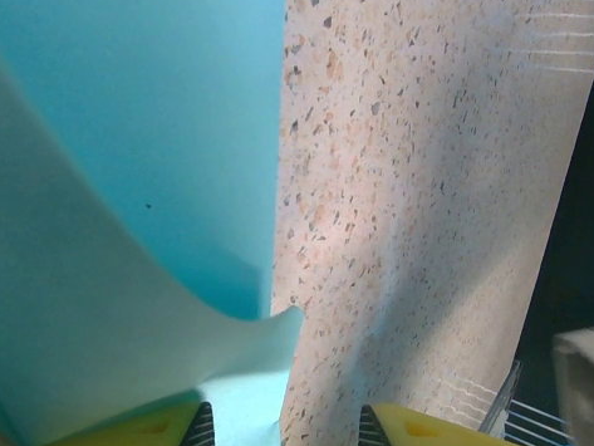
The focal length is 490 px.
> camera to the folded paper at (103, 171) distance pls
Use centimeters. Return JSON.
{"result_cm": 6.6}
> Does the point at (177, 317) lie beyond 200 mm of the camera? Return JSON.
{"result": false}
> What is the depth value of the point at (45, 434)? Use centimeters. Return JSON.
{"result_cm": 6.7}
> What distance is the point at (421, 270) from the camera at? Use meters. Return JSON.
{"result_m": 0.198}
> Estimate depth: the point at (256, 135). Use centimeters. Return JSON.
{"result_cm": 9.2}
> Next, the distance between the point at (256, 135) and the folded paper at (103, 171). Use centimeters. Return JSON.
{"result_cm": 3.4}
